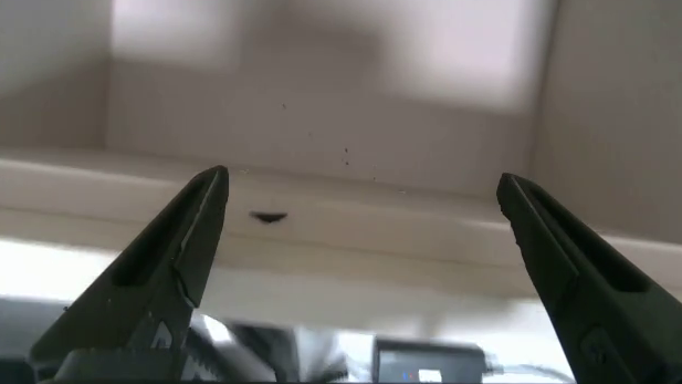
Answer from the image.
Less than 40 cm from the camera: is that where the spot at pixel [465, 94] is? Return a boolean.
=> True
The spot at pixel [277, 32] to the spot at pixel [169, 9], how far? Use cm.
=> I get 8.1 cm.
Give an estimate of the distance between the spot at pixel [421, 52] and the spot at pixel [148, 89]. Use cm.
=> My estimate is 20.9 cm.
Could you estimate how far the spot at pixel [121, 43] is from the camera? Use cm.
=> 26.5 cm.
